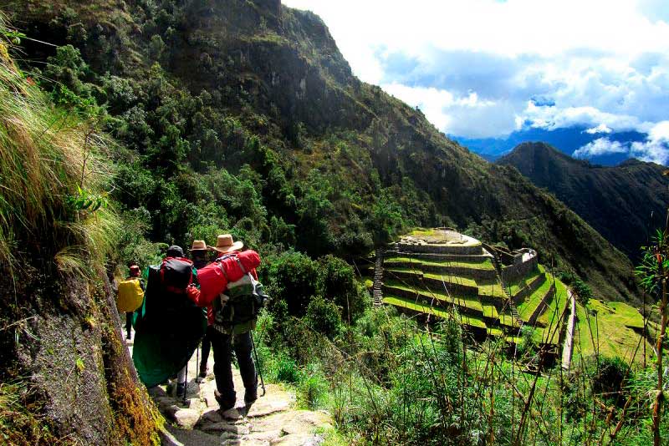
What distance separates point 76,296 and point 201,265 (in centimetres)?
239

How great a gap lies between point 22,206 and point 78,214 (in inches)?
12.4

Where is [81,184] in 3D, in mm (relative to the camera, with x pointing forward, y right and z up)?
(2035, -1382, 208)

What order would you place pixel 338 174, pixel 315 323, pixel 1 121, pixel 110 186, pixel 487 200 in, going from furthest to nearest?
pixel 487 200
pixel 338 174
pixel 315 323
pixel 110 186
pixel 1 121

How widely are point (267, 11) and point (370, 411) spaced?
79.6 metres

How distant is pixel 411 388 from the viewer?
7.55 ft

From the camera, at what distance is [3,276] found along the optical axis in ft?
4.89

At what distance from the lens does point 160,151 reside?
32.0m

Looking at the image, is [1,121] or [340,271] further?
[340,271]

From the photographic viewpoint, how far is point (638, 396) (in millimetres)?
1270

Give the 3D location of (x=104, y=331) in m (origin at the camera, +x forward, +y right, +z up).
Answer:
(2.17, -1.34, -0.64)

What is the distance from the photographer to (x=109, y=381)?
6.89 feet

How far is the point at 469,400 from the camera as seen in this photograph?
210 centimetres

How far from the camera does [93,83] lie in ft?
115

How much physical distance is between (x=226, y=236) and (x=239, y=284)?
57cm

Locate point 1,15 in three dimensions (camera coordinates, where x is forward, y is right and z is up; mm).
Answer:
(2018, -1804, 1125)

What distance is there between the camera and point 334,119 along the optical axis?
69062mm

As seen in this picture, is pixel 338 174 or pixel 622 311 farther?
pixel 338 174

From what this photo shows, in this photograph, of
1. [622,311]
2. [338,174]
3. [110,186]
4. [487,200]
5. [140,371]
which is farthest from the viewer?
[487,200]

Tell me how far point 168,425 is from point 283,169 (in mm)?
47553

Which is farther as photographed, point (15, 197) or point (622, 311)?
point (622, 311)

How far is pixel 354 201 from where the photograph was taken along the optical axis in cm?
5075

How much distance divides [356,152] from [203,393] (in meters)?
60.6
